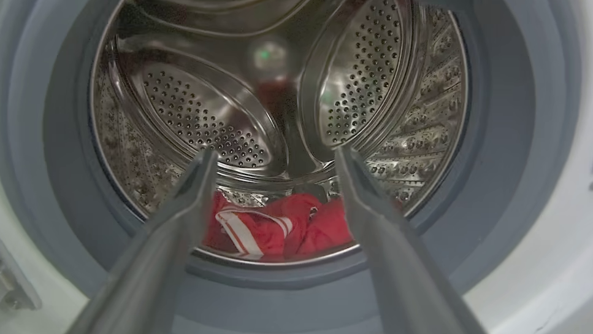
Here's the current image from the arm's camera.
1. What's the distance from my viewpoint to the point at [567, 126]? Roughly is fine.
about 18 cm
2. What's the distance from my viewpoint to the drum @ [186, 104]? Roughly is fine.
about 55 cm
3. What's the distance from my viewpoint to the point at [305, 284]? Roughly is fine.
about 31 cm
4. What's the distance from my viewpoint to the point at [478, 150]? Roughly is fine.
about 24 cm
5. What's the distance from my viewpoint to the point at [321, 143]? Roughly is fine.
about 62 cm
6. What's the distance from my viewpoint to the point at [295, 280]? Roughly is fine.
about 32 cm
